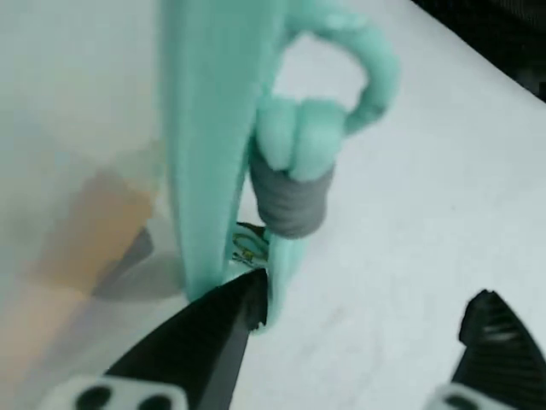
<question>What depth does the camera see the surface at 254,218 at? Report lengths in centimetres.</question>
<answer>20.2 cm</answer>
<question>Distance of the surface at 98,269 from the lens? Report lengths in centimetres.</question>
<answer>18.5 cm</answer>
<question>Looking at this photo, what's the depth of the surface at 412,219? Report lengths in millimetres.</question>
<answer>215 mm</answer>
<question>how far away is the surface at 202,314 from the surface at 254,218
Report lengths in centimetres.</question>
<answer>10.3 cm</answer>
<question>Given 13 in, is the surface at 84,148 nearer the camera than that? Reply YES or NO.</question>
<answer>YES</answer>
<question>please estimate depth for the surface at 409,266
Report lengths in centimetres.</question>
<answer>20.6 cm</answer>
